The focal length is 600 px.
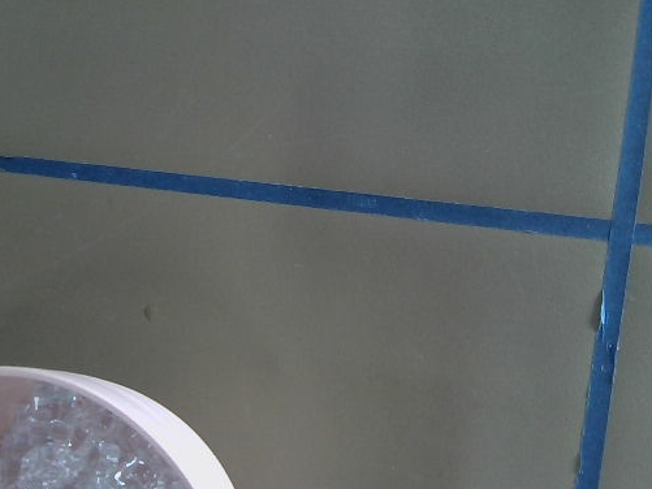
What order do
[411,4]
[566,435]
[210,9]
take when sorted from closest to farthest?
[566,435] → [411,4] → [210,9]

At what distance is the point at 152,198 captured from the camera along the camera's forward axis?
0.333m

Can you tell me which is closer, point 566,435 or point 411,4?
point 566,435

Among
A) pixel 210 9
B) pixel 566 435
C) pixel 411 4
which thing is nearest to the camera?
pixel 566 435

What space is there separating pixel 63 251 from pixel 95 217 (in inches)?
1.10

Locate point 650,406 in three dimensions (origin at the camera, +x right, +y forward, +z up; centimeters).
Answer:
(15.0, 28.0, -7.5)

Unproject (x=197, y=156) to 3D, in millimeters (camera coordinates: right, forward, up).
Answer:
(-70, 329, 48)

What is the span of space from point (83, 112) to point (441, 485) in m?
0.280

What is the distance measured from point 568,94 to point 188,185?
200 mm

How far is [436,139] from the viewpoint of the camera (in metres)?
0.305

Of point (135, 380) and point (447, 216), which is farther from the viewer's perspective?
point (135, 380)

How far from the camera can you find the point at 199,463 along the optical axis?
0.237 meters

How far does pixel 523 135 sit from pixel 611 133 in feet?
0.130

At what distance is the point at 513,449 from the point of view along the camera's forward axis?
0.950 feet

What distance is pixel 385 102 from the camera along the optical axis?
31.1cm

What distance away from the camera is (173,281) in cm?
32.8

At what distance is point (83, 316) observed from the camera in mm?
337

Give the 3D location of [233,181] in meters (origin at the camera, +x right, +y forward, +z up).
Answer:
(-0.050, 0.324, 0.034)

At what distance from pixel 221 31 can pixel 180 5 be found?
0.030 metres

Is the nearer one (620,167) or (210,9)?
(620,167)

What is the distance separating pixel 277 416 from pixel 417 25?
214 mm

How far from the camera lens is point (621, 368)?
28.3cm

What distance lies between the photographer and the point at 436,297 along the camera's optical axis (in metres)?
0.301
